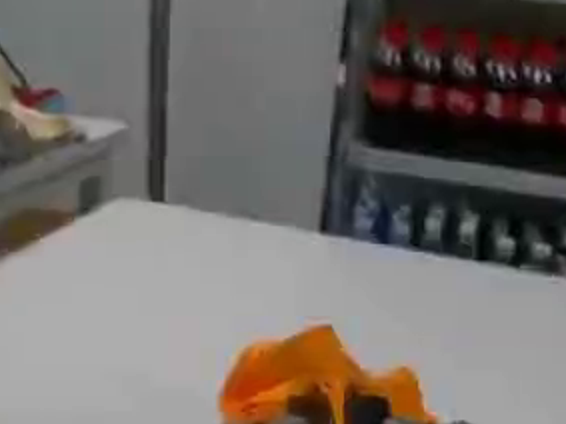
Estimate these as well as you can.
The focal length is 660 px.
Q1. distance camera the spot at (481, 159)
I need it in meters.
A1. About 1.30 metres.

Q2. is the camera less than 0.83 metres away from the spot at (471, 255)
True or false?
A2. False.

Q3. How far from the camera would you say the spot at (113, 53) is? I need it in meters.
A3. About 2.05 metres.

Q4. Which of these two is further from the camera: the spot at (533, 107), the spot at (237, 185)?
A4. The spot at (237, 185).

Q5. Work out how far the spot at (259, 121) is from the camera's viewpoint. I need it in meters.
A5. About 2.00 metres.

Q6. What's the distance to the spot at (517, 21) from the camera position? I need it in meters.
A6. About 1.50 metres.

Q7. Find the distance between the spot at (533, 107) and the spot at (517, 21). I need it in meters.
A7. About 0.33 metres.

